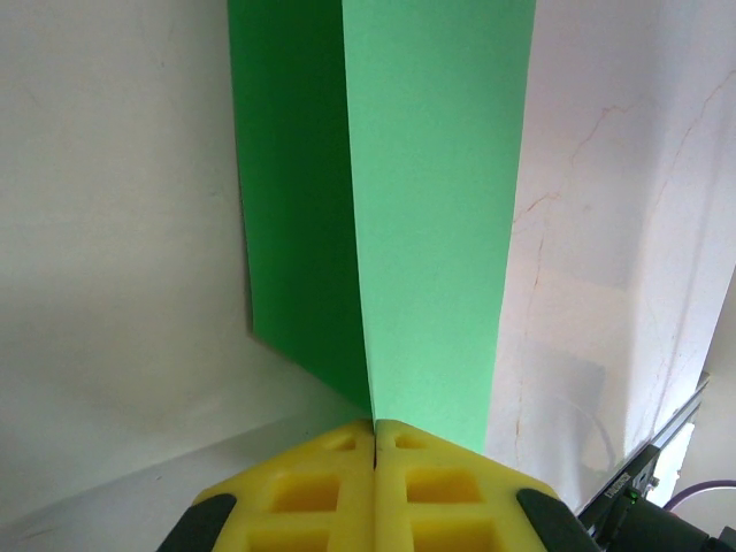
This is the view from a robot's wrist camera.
the surface at (x=146, y=497) depth from viewpoint: 9.5cm
the surface at (x=38, y=461) camera depth: 7.9cm
distance from the surface at (x=146, y=497) to the surface at (x=35, y=400): 3.3cm
